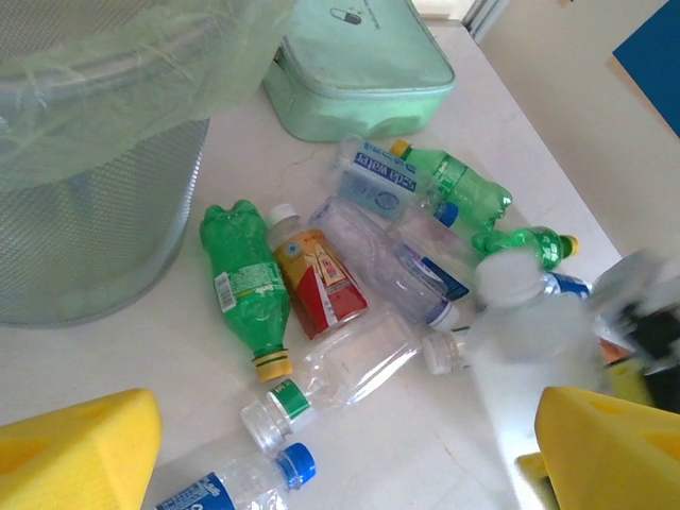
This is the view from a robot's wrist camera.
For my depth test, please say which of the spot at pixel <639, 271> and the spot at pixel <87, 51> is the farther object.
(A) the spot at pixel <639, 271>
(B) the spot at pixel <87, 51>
(A)
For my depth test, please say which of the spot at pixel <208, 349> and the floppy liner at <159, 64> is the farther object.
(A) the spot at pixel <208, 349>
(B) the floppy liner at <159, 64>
(A)
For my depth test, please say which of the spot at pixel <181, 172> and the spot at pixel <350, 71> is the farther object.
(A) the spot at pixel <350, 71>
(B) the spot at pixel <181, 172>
(A)
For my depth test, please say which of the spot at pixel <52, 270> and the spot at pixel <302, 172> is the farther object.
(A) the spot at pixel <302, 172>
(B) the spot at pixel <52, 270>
(A)
